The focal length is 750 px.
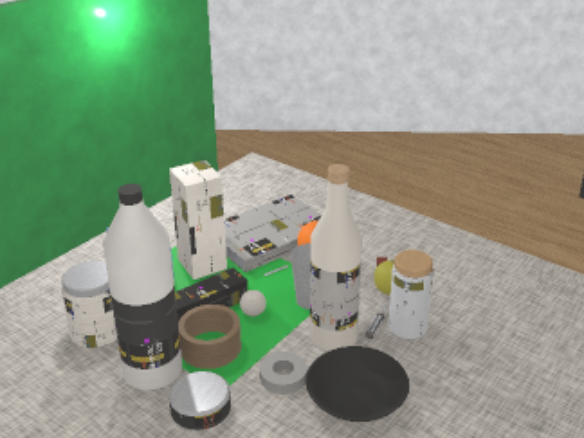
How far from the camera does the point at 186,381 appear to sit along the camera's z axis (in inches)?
42.52

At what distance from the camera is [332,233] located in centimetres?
108.0

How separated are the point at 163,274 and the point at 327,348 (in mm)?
303

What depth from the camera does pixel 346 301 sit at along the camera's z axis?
1135 mm

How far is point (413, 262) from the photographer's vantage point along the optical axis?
1.15 metres

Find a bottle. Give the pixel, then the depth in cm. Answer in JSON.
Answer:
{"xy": [336, 267], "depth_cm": 109.8}

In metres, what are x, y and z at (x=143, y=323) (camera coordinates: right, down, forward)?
(-0.204, 0.144, 1.050)

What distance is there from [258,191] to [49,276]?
1.528 ft

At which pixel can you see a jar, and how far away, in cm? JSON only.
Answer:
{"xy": [410, 294], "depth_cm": 114.9}

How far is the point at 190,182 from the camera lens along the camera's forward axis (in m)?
1.25

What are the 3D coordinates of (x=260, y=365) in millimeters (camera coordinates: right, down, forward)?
(-47, 216, 1130)

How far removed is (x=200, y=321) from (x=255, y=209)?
1.136 feet

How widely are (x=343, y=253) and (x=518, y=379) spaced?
32.6cm

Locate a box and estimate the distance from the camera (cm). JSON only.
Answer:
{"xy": [199, 219], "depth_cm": 128.4}

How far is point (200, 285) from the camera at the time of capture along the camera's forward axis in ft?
4.12

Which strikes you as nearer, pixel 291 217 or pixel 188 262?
pixel 188 262

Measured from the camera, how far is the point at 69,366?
3.800 ft

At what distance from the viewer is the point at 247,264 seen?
135.2 cm
